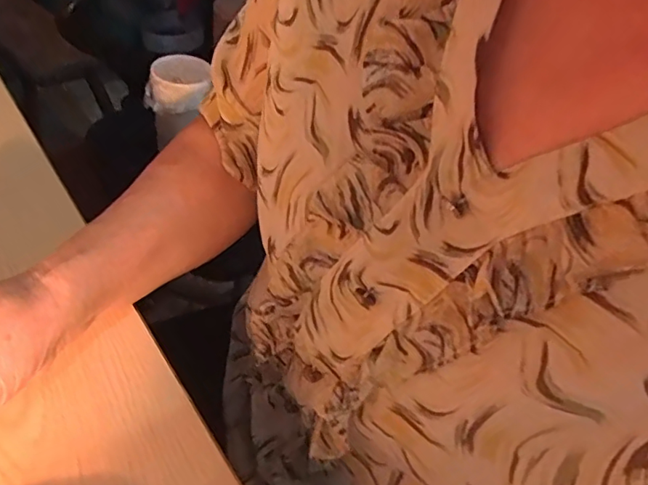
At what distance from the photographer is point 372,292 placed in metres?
0.249

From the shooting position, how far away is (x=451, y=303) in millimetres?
223

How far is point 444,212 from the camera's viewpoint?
9.00 inches

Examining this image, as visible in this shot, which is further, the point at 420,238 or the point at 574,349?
the point at 420,238

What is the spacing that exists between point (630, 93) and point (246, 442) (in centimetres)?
31.6

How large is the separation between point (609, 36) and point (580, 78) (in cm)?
1.3

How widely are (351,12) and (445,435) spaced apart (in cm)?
18.9

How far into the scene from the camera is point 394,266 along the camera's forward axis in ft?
0.793

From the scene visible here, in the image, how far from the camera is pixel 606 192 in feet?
0.608

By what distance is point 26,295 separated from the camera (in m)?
0.237

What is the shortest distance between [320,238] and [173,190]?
12.1 cm

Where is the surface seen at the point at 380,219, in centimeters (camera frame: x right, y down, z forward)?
(2.4, -0.9, 25.1)

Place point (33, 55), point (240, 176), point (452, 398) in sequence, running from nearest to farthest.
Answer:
1. point (452, 398)
2. point (240, 176)
3. point (33, 55)

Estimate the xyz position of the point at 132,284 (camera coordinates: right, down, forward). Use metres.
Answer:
(-0.116, 0.026, 0.308)

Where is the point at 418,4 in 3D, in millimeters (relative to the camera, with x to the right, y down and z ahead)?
(35, -92, 232)

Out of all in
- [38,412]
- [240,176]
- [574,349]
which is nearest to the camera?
[574,349]

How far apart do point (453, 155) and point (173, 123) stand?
0.647 m

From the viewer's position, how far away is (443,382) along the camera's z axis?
21.5 cm

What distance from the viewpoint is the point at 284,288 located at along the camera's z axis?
0.281 m

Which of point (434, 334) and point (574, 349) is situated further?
point (434, 334)

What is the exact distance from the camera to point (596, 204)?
0.188m

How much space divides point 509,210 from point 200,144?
235 millimetres

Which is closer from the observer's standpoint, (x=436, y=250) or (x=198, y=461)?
(x=436, y=250)
